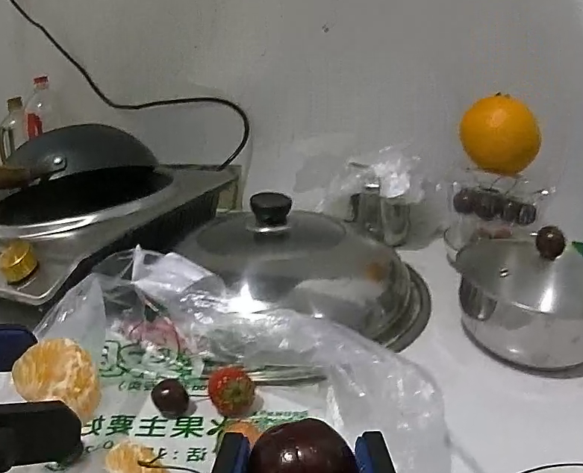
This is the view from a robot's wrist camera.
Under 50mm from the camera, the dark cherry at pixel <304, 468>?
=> Nope
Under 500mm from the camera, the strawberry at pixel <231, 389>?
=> Yep
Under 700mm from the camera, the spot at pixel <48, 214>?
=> Yep
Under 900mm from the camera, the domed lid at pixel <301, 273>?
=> Yep
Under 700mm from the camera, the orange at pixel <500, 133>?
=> Yep
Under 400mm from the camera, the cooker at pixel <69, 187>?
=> Nope
